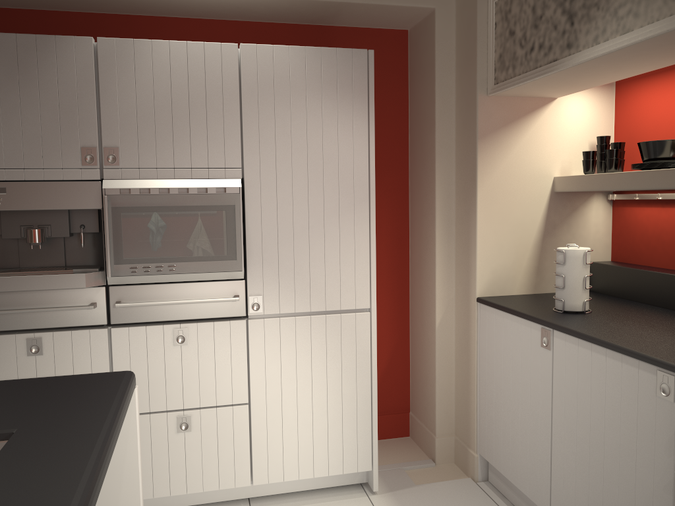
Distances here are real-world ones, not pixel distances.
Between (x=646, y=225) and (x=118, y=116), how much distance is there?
2.65 meters

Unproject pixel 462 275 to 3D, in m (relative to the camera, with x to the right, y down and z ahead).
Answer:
(0.70, 0.14, 3.28)

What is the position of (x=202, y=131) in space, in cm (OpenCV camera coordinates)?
(-62, -54, 270)

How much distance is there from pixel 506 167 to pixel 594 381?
1296 mm

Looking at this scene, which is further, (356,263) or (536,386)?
(356,263)

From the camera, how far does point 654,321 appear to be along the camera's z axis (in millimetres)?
2443

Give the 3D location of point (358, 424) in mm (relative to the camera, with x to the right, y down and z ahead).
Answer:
(106, 896, 2990)

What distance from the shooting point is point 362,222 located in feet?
9.54

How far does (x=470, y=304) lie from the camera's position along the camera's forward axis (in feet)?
10.5

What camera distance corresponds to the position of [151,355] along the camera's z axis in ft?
8.93

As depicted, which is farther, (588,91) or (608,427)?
(588,91)

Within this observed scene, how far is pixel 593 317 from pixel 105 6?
2908 millimetres

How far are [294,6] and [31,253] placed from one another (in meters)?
1.85

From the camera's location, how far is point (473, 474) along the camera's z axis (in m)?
3.20

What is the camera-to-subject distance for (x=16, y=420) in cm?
139

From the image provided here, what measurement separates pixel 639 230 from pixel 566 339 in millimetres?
1070

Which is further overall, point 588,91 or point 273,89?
point 588,91

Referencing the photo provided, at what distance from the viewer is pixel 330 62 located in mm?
2808

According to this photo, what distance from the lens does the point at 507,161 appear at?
3104mm

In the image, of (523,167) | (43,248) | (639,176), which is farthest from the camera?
(523,167)

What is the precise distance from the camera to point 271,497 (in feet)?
9.98

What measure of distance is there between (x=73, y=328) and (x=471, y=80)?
7.66 feet

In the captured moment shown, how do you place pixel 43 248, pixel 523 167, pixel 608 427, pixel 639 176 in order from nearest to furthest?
pixel 608 427 < pixel 639 176 < pixel 43 248 < pixel 523 167
